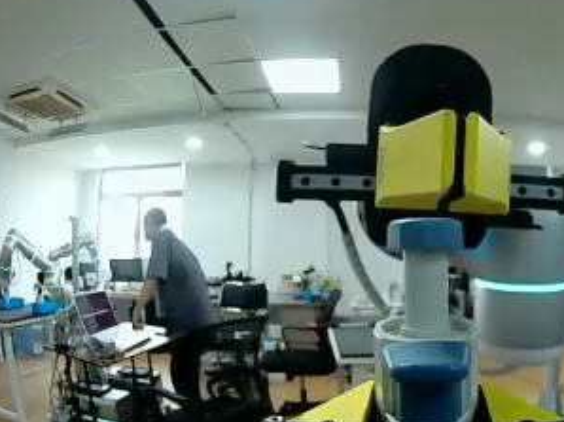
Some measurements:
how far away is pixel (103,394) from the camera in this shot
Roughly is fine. 2.3 meters
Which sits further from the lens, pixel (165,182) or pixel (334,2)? pixel (165,182)
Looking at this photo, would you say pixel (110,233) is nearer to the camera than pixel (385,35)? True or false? false
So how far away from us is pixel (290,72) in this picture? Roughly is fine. 3.1 meters
